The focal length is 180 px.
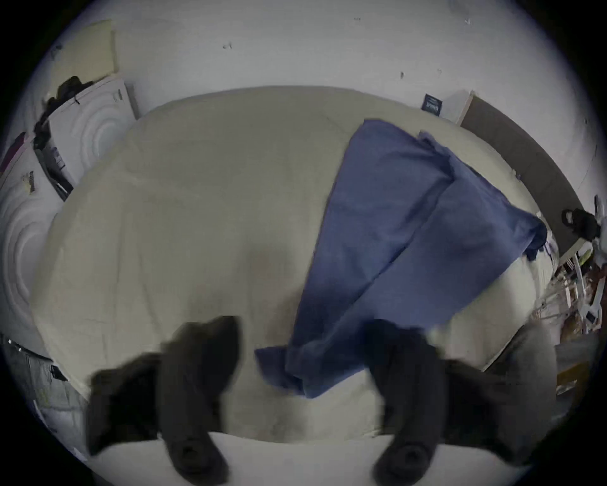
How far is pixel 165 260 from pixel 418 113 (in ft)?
3.73

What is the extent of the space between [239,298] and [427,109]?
58.59 inches

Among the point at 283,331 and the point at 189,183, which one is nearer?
the point at 283,331

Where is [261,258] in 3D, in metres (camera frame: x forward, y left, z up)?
(0.157, 0.038, -0.013)

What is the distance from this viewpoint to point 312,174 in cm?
22.4

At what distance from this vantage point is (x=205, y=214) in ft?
0.59

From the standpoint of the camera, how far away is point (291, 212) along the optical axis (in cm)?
18.7

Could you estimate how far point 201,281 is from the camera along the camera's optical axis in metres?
0.14

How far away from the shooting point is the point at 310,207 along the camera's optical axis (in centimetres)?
19.2

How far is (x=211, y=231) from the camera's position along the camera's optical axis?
0.17 m

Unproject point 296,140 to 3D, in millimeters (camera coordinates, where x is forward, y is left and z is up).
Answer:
(273, 13, 175)

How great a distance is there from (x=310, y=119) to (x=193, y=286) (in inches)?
15.41

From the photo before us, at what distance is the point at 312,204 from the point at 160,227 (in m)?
0.18

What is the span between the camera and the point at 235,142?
0.26m

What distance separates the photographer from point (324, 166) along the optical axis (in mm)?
236

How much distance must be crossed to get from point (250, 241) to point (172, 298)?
9.2 cm

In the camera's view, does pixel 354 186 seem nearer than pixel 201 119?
Yes

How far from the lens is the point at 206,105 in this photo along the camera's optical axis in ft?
1.45

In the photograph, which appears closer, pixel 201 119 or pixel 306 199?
pixel 306 199

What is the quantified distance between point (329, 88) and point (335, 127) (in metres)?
0.66

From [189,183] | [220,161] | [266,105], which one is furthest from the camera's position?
[266,105]

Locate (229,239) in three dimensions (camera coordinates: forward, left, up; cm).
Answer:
(16.5, 7.3, 0.5)

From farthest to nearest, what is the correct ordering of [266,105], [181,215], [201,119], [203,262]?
[266,105], [201,119], [181,215], [203,262]
